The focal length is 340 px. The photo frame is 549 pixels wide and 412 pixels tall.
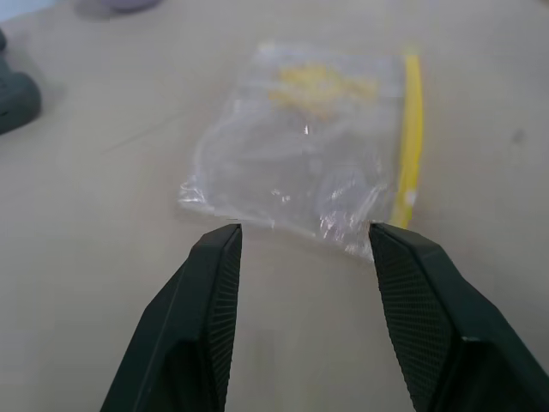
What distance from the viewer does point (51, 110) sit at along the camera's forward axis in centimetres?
31.0

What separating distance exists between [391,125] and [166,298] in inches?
8.22

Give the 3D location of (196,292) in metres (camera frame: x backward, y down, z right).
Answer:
(-0.065, 0.016, -0.015)

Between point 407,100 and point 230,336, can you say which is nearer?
point 230,336

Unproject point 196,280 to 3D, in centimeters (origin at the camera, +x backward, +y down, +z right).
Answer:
(-6.8, 1.4, -1.6)

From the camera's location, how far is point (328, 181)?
0.21m

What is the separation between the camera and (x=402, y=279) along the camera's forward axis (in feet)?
0.25

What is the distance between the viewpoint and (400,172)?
0.21m

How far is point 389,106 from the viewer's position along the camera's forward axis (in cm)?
24.3

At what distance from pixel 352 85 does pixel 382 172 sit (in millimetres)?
85

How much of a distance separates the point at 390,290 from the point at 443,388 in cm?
2.6

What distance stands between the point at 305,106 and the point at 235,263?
0.599 ft

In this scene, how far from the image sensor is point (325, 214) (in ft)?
0.63

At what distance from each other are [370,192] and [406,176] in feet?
0.10

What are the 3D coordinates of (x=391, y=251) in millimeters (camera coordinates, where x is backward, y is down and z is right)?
(-85, 11, 29)

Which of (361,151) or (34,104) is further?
(34,104)

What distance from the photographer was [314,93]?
25.0 cm

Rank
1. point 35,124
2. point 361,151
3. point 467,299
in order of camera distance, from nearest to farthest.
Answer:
point 467,299 → point 361,151 → point 35,124

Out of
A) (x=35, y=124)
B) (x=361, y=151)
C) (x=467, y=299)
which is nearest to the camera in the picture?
(x=467, y=299)

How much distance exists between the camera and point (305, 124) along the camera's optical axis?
0.23 meters

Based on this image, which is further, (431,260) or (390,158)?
(390,158)

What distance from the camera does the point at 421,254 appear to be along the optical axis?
0.240 feet
